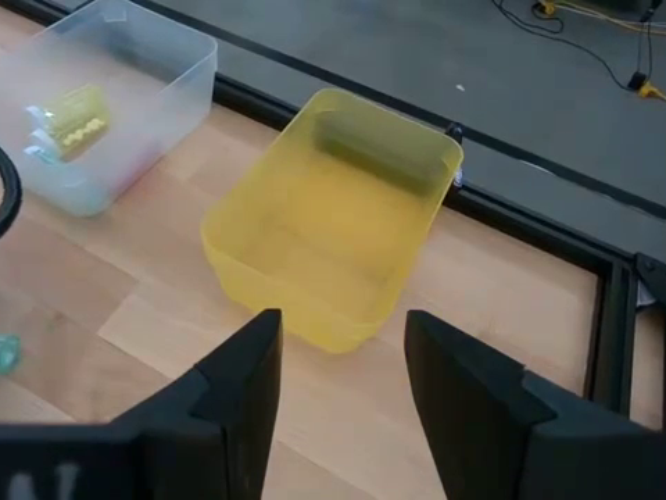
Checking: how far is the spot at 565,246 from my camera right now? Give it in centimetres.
~38.7 cm.
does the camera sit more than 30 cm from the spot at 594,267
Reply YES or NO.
YES.
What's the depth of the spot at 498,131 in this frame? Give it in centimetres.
~212.9 cm.
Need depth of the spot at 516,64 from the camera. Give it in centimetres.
~249.0 cm.
